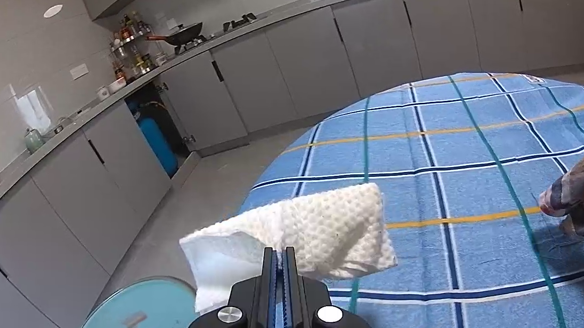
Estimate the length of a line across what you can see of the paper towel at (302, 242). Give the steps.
True size ~ 10.0 cm
Endpoints: (191, 269), (385, 223)
Apparent size = sqrt((385 - 191)**2 + (269 - 223)**2) = 199 px
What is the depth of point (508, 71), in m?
1.42
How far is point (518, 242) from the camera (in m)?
0.18
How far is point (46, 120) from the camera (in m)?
1.50
